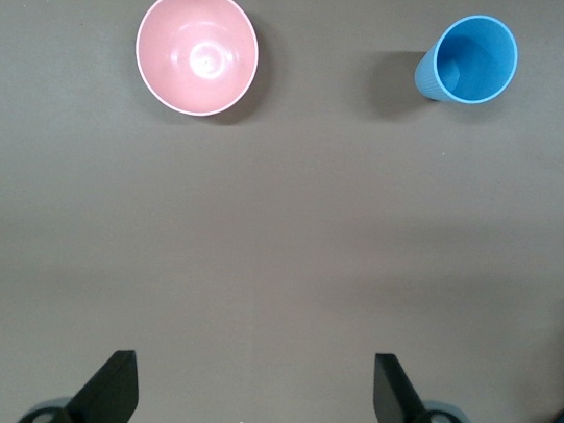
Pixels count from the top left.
dist the pink bowl near (197, 51) to the point at (360, 348) in cm?
Answer:
44.2 centimetres.
dist the point at (217, 317) to the point at (58, 389) in cm?
Answer:
26.1 centimetres.
dist the point at (287, 375) to the point at (506, 249) in cm?
Answer:
34.4 centimetres.
dist the point at (344, 346) to the point at (266, 252) in cm?
Answer:
17.2 centimetres.
Which is more close to camera, the pink bowl near (197, 51) or the point at (58, 389)?
Answer:
The pink bowl near (197, 51).
From the camera, how far is the point at (360, 348) in cm?
Answer:
55.6 centimetres.
Estimate depth: the point at (344, 346). (in cm)
Answer:
55.6 centimetres.
Could you estimate how far the point at (266, 252) is from the camera in cm?
Answer:
53.6 centimetres.
